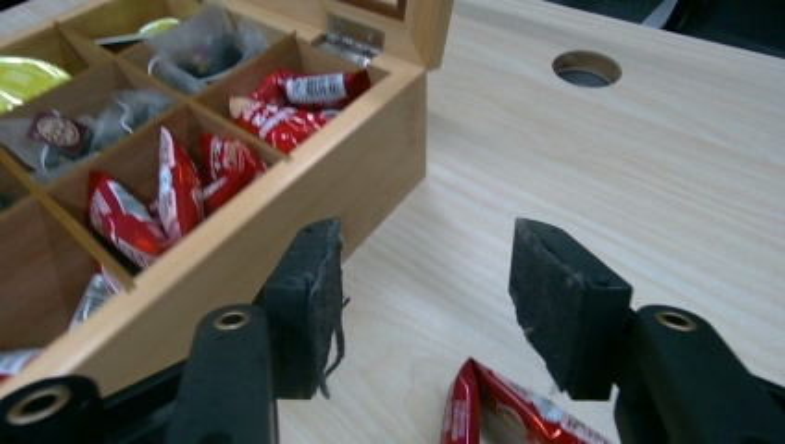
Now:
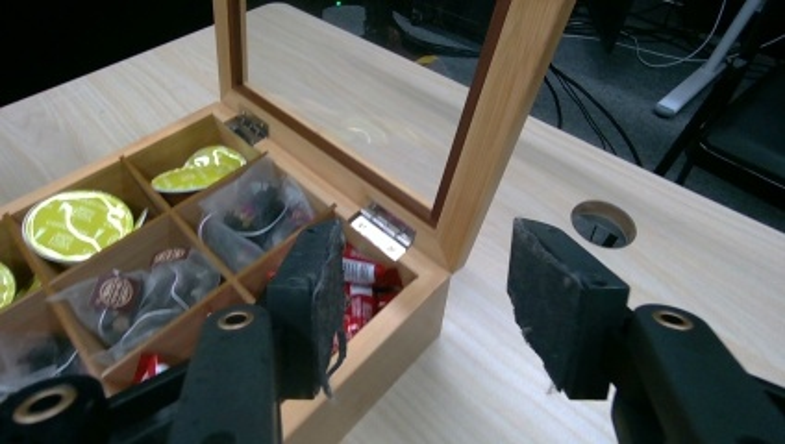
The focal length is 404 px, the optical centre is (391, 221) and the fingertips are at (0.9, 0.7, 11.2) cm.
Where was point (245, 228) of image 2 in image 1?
[201, 74]
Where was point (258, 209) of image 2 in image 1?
[213, 53]
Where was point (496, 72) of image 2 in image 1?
out of view
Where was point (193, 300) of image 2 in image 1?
[145, 121]
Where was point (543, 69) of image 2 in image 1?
out of view
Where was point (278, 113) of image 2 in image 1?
out of view
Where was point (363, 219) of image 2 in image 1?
[328, 44]
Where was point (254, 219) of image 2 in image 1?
[210, 62]
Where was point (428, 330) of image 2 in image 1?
[411, 157]
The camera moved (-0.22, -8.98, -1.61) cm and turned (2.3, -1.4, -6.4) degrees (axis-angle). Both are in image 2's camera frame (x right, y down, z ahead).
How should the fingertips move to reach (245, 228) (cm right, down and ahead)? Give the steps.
Match in image 1: (201, 74)
Lens distortion: small
With the camera's turn undone = (201, 74) rotated by (-2.3, 1.4, 6.4) degrees = (232, 74)
Shift in y = 74 - 228 = -154 px
Pixels from centre = 74 - 221 = -147 px
Depth = (focal length * move down - pixels from centre * move ahead) / shift = (404 * (-8.98) - (-147) * (-1.61)) / (-154) = (-3627.92 - 236.67) / (-154) = -3864.59 / (-154) = 25.1 cm
Right of the camera = (x - centre x) * depth / focal length = (245 - 391) * 25.1 / 404 = -9.1 cm
Down from the camera = (y - centre y) * depth / focal length = (228 - 221) * 25.1 / 404 = 0.4 cm
From the fingertips = (right, down, depth) - fingertips = (-9.1, 0.4, 25.1) - (0.9, 0.7, 11.2) = (-10.0, -0.3, 13.9) cm
Between the fingers? no
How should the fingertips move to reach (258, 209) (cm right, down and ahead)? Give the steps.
Match in image 1: (213, 53)
Lens distortion: small
With the camera's turn undone = (213, 53) rotated by (-2.3, 1.4, 6.4) degrees = (246, 56)
Shift in y = 56 - 209 = -153 px
Pixels from centre = 56 - 221 = -165 px
Depth = (focal length * move down - pixels from centre * move ahead) / shift = (404 * (-8.98) - (-165) * (-1.61)) / (-153) = (-3627.92 - 265.65) / (-153) = -3893.57 / (-153) = 25.4 cm
Right of the camera = (x - centre x) * depth / focal length = (258 - 391) * 25.4 / 404 = -8.4 cm
Down from the camera = (y - centre y) * depth / focal length = (209 - 221) * 25.4 / 404 = -0.8 cm
From the fingertips = (right, down, depth) - fingertips = (-8.4, -0.8, 25.4) - (0.9, 0.7, 11.2) = (-9.3, -1.5, 14.2) cm
Between the fingers? no
